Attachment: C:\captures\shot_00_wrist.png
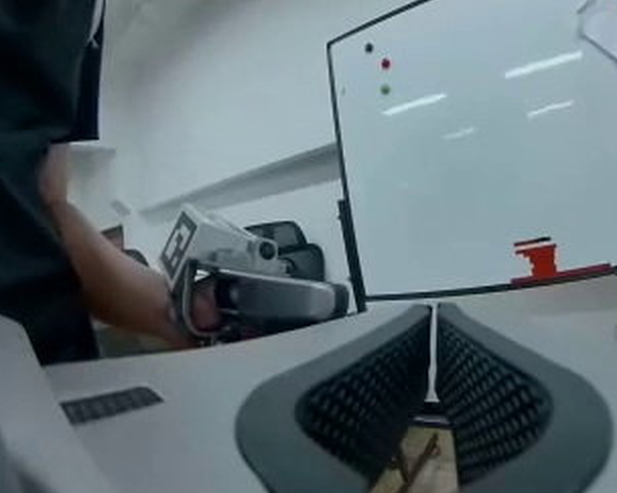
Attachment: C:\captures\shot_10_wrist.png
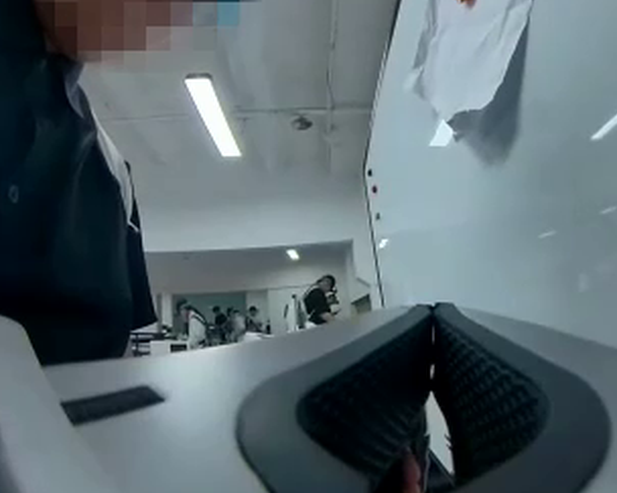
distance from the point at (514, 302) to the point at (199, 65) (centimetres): 269.5
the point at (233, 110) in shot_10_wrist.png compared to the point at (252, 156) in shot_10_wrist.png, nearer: point at (233, 110) in shot_10_wrist.png
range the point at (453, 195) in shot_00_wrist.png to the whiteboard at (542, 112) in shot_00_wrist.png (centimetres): 33.6
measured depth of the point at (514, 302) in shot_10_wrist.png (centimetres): 24.7
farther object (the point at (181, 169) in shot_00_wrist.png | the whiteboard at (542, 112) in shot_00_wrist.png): point at (181, 169) in shot_00_wrist.png
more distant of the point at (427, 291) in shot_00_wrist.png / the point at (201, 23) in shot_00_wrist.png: point at (201, 23) in shot_00_wrist.png
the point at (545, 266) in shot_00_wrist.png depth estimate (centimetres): 63.6
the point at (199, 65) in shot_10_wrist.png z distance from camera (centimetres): 227.0
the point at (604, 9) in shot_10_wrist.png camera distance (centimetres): 7.8
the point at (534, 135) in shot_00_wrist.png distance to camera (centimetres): 58.2
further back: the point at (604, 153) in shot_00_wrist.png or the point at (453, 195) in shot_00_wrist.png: point at (453, 195) in shot_00_wrist.png
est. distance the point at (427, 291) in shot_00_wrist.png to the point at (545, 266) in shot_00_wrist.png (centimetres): 34.8
